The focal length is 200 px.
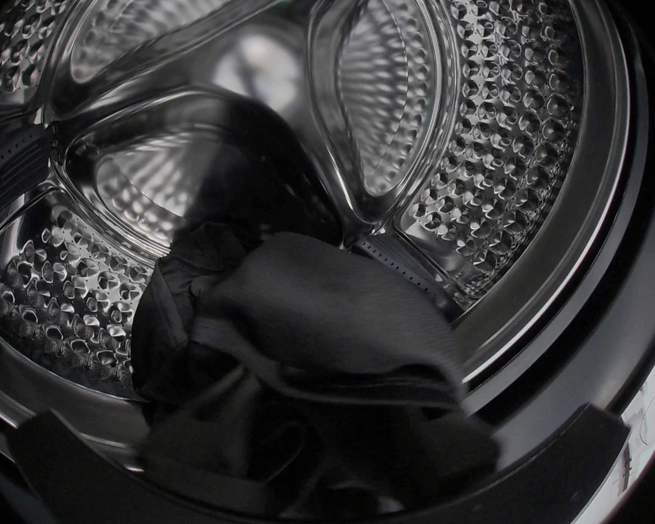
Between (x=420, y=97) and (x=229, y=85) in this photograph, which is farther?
(x=420, y=97)

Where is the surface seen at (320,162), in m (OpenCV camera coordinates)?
(-0.007, -0.106, 0.194)

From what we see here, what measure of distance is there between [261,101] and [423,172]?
235 mm

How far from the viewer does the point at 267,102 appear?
0.130m

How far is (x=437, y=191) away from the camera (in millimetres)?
243

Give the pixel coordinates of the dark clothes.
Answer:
(315,322)

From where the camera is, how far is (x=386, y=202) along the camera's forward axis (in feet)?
0.943

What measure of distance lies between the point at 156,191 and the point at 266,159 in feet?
0.448

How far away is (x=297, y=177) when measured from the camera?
0.205 meters

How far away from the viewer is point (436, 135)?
224mm

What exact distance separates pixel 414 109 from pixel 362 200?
15.2 cm

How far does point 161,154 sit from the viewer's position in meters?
0.141

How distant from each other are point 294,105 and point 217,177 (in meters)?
0.113

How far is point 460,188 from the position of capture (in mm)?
215

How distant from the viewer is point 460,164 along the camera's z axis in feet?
0.697

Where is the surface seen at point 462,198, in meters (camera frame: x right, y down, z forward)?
(0.173, -0.078, 0.214)

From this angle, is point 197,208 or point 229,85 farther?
point 197,208
